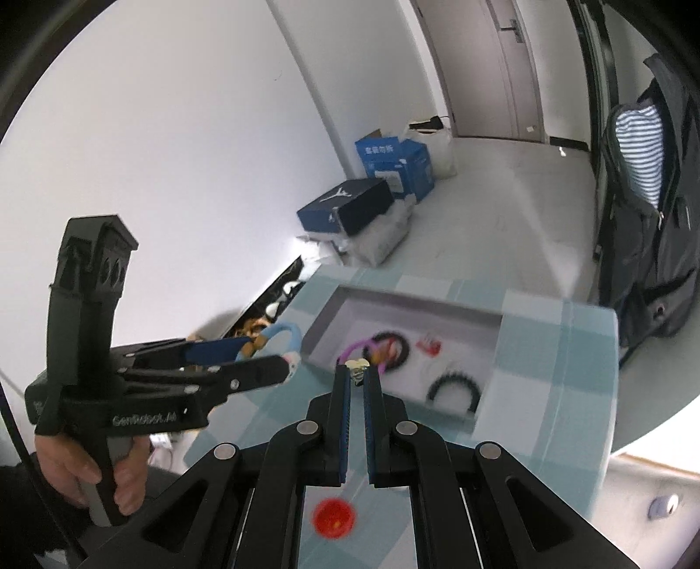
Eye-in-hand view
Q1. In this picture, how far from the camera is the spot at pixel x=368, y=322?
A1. 13.1 inches

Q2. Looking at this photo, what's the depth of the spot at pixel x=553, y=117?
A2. 50.6 inches

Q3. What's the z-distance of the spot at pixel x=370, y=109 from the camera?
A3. 50.6 inches

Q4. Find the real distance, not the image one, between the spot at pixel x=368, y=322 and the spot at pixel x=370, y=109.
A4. 59.1 inches

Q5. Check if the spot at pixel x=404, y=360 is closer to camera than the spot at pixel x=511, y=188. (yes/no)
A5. yes

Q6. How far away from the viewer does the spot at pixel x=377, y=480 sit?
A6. 2.6 inches

